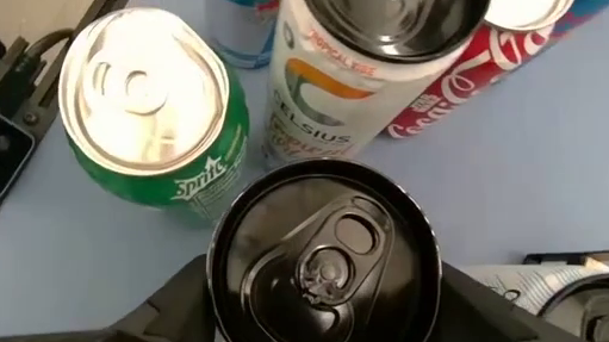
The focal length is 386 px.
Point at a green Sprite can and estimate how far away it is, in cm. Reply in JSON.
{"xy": [154, 105], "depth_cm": 11.8}
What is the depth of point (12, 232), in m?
0.224
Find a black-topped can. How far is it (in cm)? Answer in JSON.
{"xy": [324, 276], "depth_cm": 9.0}
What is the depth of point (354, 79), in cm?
10.8
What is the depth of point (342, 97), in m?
0.118
